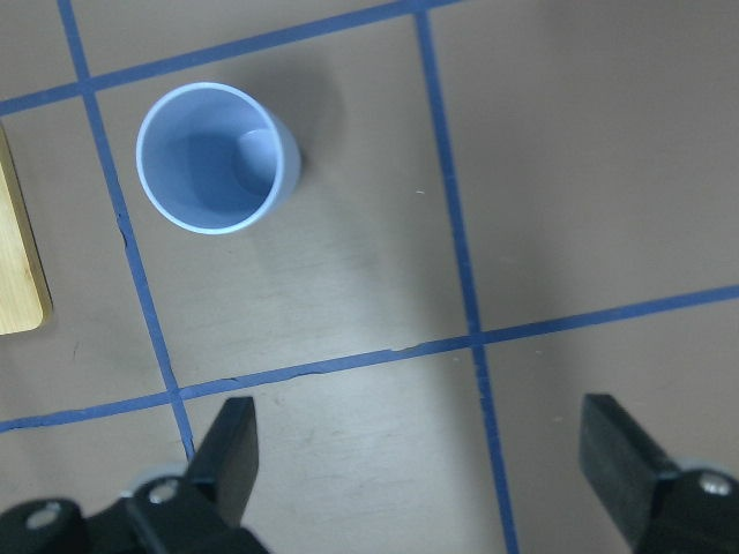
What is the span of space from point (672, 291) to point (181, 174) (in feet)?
1.14

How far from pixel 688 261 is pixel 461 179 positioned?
17.4 cm

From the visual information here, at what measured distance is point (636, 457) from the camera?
0.366 feet

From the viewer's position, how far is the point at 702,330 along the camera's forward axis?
39.6 centimetres

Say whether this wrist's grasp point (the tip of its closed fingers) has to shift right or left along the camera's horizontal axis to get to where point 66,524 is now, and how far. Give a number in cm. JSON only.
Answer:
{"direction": "left", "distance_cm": 6.5}

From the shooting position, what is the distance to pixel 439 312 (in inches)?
16.02

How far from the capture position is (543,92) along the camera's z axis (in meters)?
0.37

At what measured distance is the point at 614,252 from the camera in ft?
1.28

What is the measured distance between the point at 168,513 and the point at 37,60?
416mm

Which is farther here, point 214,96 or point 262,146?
point 262,146

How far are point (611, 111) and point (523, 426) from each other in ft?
0.79

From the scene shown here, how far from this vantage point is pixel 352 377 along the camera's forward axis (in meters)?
0.42

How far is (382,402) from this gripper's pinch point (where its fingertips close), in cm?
27.2

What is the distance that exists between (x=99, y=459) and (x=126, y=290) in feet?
0.49

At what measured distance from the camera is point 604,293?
39.6 centimetres

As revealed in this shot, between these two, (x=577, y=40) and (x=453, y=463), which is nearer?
(x=577, y=40)

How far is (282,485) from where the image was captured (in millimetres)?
444

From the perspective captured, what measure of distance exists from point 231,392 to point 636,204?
336 millimetres

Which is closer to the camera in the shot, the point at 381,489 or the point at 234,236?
the point at 234,236

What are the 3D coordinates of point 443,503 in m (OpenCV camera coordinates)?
(0.053, 0.185, 0.437)

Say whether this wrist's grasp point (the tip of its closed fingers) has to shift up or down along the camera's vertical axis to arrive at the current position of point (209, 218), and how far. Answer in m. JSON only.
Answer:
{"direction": "up", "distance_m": 0.073}

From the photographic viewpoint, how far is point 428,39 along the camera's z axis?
37.0cm

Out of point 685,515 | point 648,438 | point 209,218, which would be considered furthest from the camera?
point 209,218

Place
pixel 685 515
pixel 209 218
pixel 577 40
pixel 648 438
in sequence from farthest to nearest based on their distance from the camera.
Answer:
1. pixel 577 40
2. pixel 209 218
3. pixel 648 438
4. pixel 685 515

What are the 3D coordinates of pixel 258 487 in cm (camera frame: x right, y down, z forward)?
(-10.0, 17.6, 44.6)

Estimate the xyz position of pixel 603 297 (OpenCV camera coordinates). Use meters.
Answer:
(0.165, 0.016, 0.397)

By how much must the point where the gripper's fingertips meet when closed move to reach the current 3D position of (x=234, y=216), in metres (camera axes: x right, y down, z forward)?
(-0.104, -0.077, 0.189)
